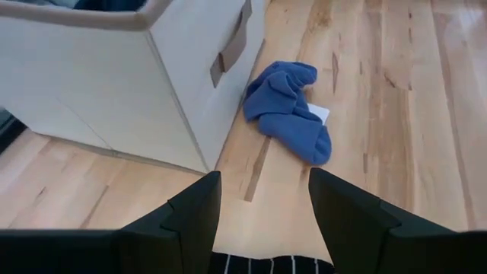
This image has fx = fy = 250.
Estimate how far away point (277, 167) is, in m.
0.319
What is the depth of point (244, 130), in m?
0.357
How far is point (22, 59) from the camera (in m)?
0.205
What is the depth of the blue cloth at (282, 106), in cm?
35.0
